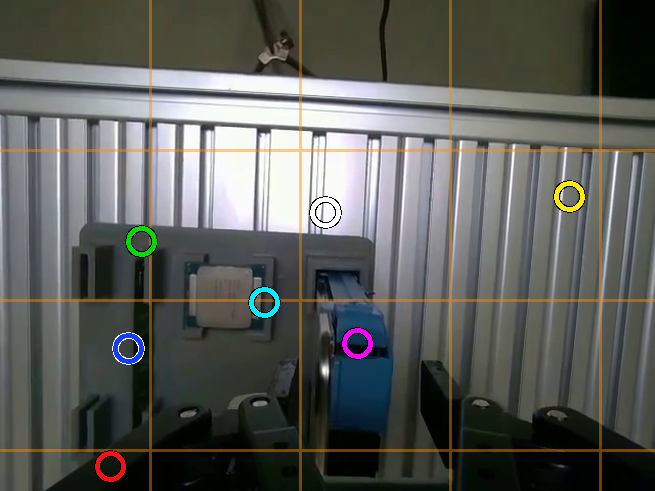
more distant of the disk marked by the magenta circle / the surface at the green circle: The surface at the green circle.
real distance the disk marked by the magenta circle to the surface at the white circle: 6.4 in.
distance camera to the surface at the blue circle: 11.1 in.
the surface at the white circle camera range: 11.3 in.
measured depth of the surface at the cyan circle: 10.7 in.
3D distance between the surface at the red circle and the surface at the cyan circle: 7.6 in.
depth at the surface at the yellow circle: 11.7 in.
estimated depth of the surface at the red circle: 3.1 in.
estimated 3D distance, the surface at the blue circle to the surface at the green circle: 3.0 in.
